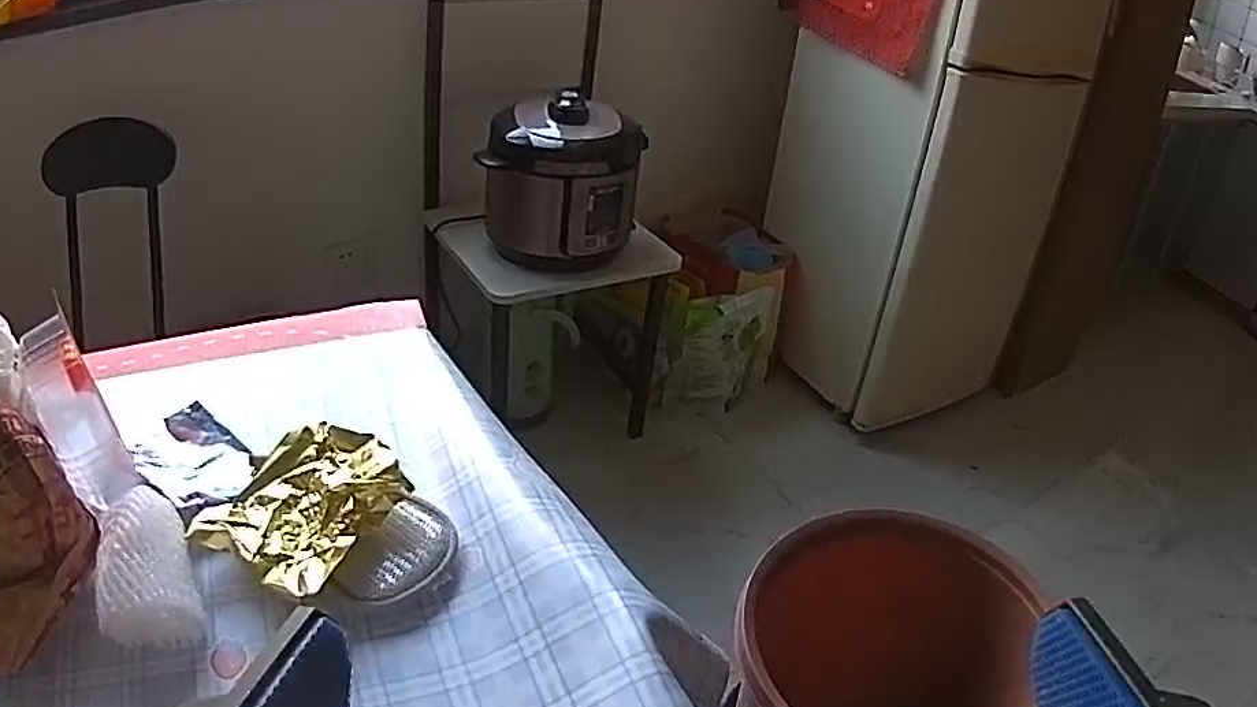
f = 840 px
Input: If this photo were flipped horizontally, left to right, would the dark wrapper be on the right or left side of the rice cooker?
Output: Right
Input: Turning the photo upside down by flipping it top to bottom, on which side would the dark wrapper appear, left or right?
Output: Left
Input: Sorting objects by depth in ascending order, with depth measured from the camera, which comes last, the rice cooker or the dark wrapper?
Output: The rice cooker
Input: If y increases upward from the bottom of the image, is the y of the rice cooker minus the y of the dark wrapper positive or negative?
Output: Positive
